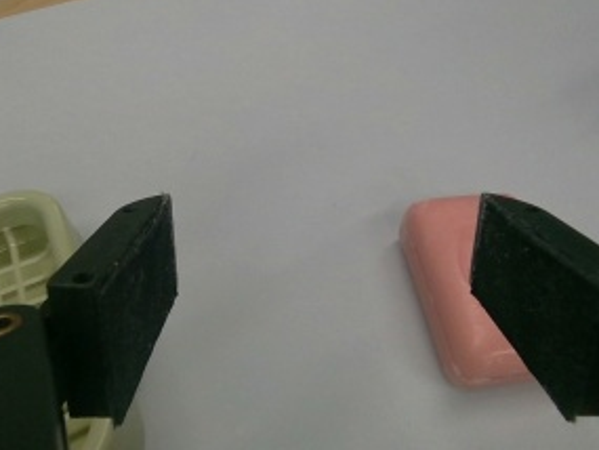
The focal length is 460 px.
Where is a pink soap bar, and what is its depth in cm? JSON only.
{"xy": [480, 360], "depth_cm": 16.0}
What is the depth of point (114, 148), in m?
0.251
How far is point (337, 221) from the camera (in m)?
0.224
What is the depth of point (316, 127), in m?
0.265
